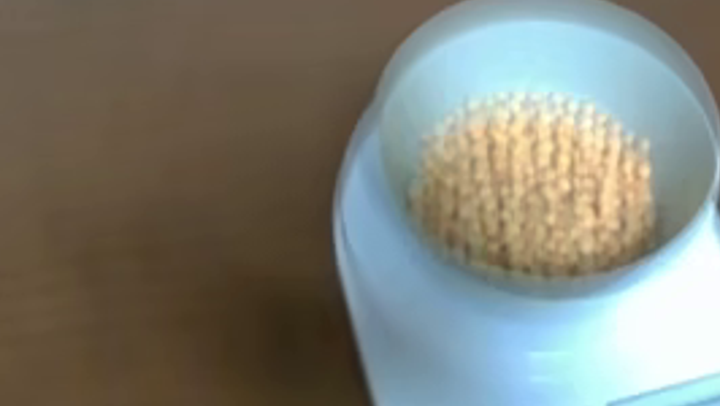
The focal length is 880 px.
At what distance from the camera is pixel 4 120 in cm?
42.2

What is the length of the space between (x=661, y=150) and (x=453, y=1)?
0.170 meters

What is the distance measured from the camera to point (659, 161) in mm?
323

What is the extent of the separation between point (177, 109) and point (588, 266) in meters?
0.211

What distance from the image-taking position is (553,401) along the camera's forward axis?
0.321 metres

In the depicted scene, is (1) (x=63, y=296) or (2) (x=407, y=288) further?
(1) (x=63, y=296)

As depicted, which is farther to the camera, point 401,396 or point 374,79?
point 374,79

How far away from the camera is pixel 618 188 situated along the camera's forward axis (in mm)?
328

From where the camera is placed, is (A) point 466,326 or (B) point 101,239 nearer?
(A) point 466,326

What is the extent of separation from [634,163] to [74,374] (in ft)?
0.768

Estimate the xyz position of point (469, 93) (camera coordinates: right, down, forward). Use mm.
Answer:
(44, -43, 351)

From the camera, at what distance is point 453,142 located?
0.347 meters

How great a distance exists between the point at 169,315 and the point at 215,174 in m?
0.071

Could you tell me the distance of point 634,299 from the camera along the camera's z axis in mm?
334

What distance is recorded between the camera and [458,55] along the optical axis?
0.337 metres

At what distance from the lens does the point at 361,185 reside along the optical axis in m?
0.345

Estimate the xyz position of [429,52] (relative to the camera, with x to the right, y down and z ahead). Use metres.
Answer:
(0.026, -0.056, 0.330)

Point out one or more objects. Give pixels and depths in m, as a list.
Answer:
- bowl [686, 152]: 0.311 m
